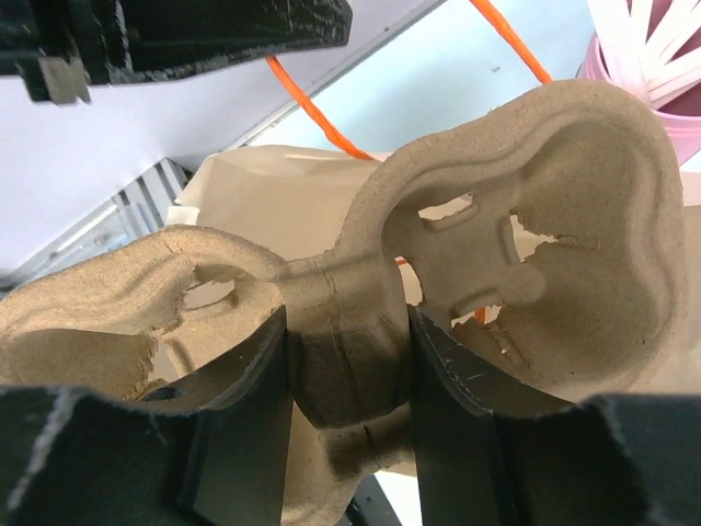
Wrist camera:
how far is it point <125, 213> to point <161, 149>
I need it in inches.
3.7 inches or so.
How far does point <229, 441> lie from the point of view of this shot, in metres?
0.062 metres, roughly.
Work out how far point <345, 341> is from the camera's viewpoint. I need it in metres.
It's 0.112 metres away.
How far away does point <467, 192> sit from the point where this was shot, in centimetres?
It's 11.9 centimetres away.
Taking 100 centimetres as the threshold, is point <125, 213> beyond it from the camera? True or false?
false
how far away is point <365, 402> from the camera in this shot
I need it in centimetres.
It's about 11.6 centimetres away.
